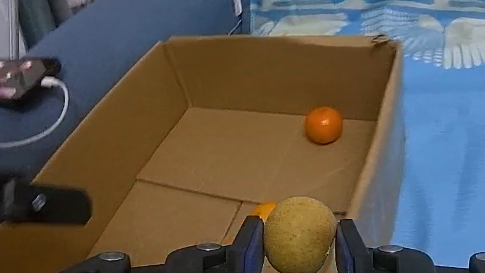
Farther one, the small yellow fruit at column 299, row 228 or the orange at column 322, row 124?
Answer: orange
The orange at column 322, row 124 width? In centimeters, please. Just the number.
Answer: 3.9
